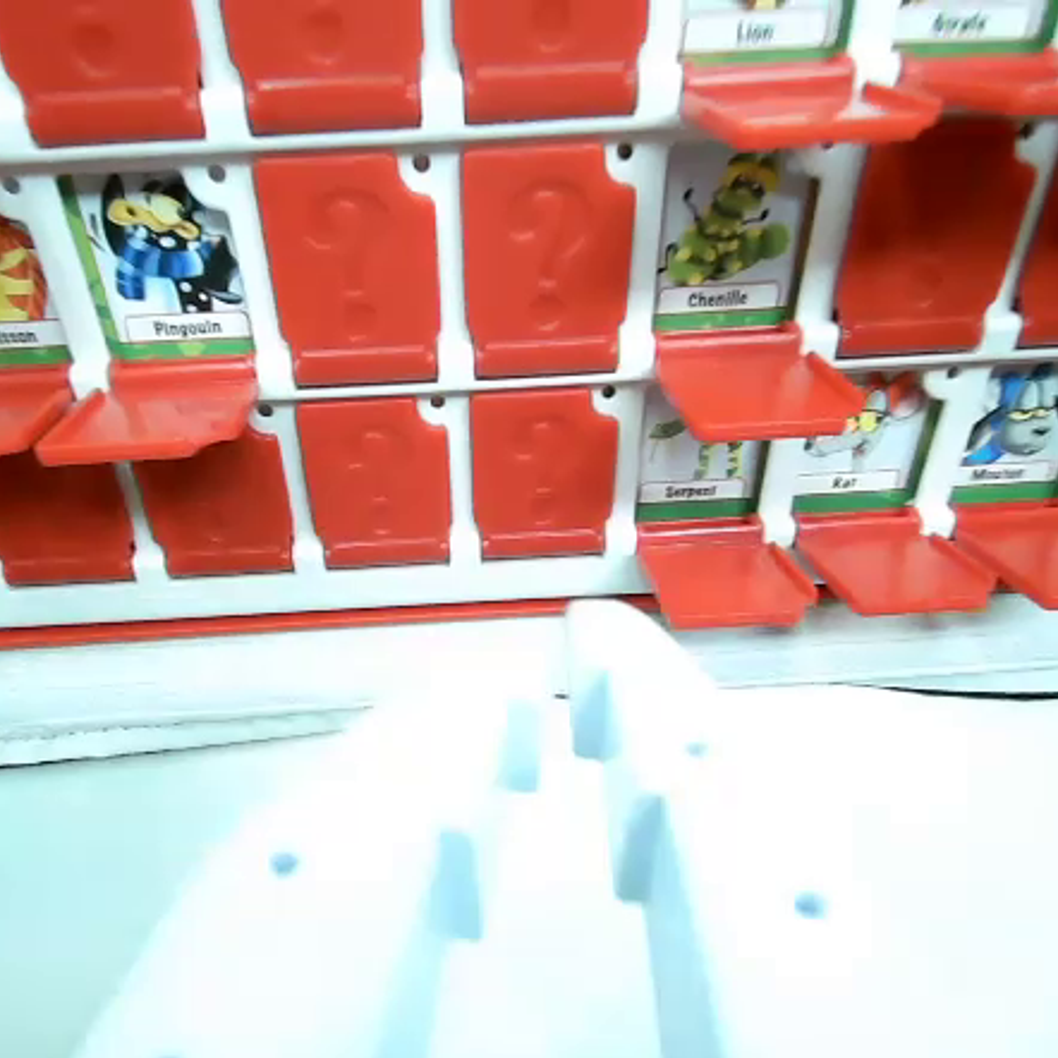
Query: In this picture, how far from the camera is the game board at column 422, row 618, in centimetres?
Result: 18.1 centimetres.
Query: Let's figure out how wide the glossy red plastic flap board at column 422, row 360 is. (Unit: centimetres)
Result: 2.7 centimetres.
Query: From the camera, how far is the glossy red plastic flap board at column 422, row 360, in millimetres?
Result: 146 millimetres.
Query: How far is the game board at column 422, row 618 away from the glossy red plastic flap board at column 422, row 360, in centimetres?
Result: 6.0 centimetres.
